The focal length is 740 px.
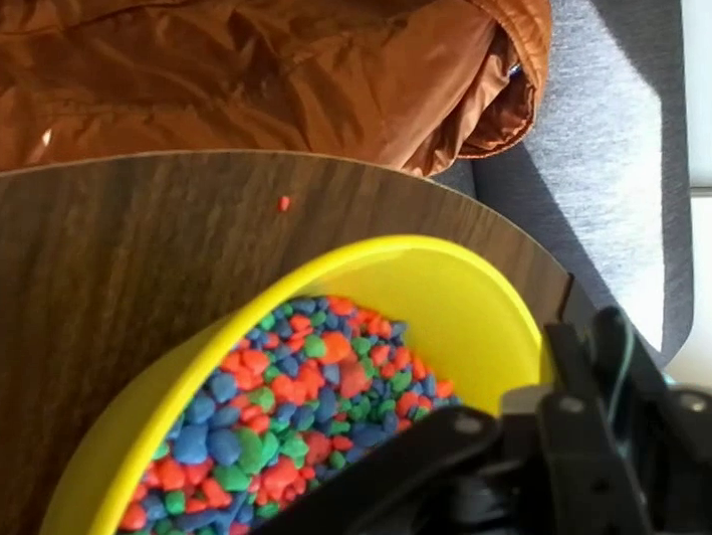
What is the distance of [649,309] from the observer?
5.447ft

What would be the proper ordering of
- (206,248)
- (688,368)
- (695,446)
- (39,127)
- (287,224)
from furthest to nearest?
(688,368), (39,127), (287,224), (206,248), (695,446)

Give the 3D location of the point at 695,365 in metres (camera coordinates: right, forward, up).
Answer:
(1.016, 2.088, -0.294)

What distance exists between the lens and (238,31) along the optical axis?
712 mm

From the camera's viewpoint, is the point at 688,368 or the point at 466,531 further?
the point at 688,368

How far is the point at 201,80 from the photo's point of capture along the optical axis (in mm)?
689

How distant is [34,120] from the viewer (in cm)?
64.3

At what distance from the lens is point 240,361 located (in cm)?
17.9

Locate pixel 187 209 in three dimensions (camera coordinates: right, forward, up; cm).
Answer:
(-4.4, 20.5, 1.5)

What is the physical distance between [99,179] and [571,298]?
258 mm

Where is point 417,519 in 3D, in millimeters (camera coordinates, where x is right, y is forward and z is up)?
(9, 103, -35)

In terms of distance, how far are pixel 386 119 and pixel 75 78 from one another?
0.925 feet

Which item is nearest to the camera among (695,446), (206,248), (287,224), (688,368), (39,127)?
(695,446)

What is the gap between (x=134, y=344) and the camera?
19.6 centimetres

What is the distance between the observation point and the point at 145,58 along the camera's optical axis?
2.334 ft

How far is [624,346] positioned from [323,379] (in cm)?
8.7

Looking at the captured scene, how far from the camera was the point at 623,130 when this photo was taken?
1.486m

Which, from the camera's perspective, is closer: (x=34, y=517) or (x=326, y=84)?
(x=34, y=517)

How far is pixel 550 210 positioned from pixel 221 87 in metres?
1.043

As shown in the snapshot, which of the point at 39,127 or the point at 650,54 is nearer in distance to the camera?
the point at 39,127

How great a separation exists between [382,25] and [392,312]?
0.525m

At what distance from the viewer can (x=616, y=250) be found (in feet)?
5.281

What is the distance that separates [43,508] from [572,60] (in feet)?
4.610
